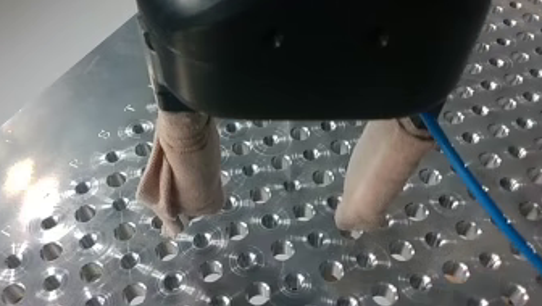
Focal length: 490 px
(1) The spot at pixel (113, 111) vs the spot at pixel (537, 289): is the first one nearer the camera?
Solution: No.
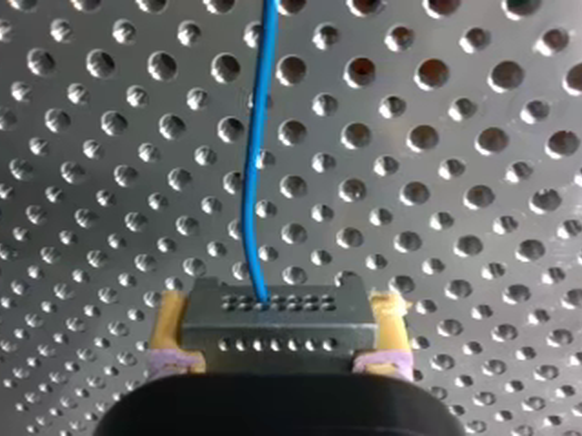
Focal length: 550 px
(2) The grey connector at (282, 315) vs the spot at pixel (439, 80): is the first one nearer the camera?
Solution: Yes.
